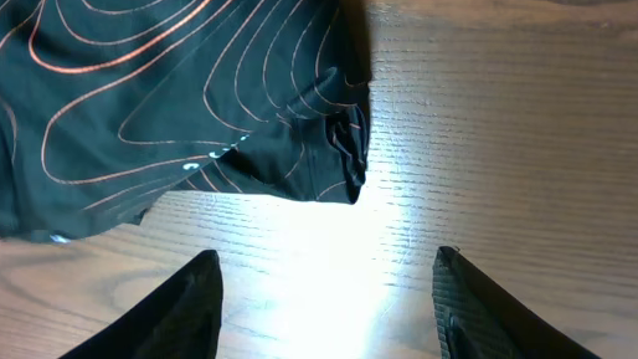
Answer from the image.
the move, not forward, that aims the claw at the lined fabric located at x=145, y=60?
Left 8 centimeters, then up 3 centimeters
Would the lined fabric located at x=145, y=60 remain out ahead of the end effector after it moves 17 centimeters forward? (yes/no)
No
